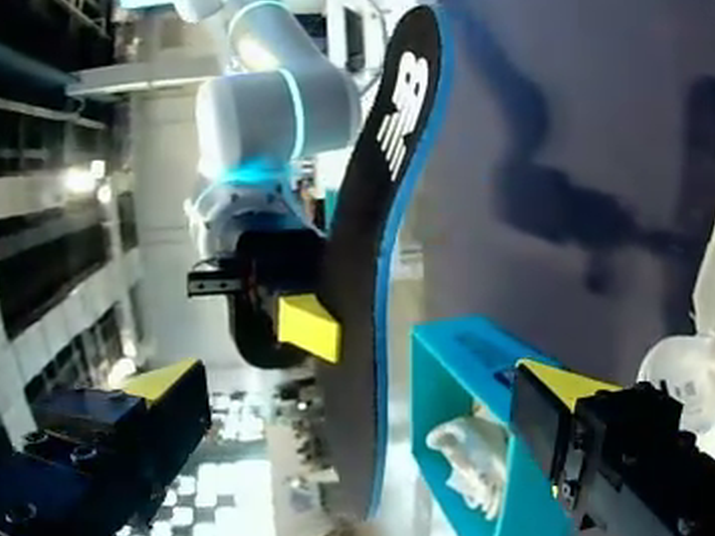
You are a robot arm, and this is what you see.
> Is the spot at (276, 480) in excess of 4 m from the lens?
Yep.
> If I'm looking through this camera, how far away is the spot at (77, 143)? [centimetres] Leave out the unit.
598.3
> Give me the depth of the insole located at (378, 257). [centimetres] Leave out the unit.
16.3
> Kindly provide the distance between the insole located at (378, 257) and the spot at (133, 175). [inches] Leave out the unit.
298.7
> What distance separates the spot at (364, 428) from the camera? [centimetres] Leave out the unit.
18.1
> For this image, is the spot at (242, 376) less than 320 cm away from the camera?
Nope.
